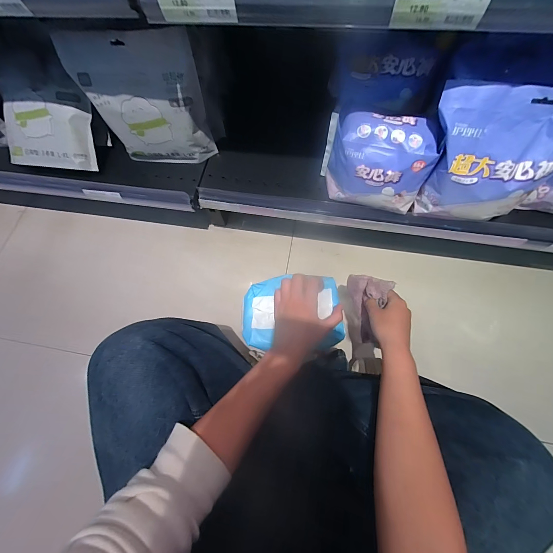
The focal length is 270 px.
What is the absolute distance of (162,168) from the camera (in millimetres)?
597

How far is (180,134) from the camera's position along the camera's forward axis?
0.545m

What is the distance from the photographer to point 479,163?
0.410 meters

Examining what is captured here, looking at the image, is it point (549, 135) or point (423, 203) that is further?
point (423, 203)

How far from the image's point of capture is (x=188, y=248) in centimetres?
74.0

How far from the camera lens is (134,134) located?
1.798ft

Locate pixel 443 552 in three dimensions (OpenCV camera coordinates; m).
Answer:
(0.149, 0.245, 0.242)

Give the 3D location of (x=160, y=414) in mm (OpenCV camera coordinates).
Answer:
(-140, 167, 330)

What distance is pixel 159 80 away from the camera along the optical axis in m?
0.472

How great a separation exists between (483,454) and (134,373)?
406 mm

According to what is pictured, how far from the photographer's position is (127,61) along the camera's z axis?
0.459 meters

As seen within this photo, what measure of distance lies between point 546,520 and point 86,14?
0.782 metres

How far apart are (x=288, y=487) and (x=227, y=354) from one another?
0.615 ft

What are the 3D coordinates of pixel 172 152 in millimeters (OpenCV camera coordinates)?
(-225, -267, 588)

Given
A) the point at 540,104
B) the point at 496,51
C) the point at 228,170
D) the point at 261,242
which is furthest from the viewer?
the point at 261,242

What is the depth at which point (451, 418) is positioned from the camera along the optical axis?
0.329 m

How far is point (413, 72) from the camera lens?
50.1cm

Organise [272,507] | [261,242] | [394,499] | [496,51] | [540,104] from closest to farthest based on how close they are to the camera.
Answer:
[394,499]
[272,507]
[540,104]
[496,51]
[261,242]

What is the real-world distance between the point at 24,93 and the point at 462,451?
0.965 m

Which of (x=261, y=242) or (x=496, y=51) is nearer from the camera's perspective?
(x=496, y=51)

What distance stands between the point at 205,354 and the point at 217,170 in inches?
16.23

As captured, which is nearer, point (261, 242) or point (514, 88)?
point (514, 88)

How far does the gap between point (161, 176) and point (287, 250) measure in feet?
1.125
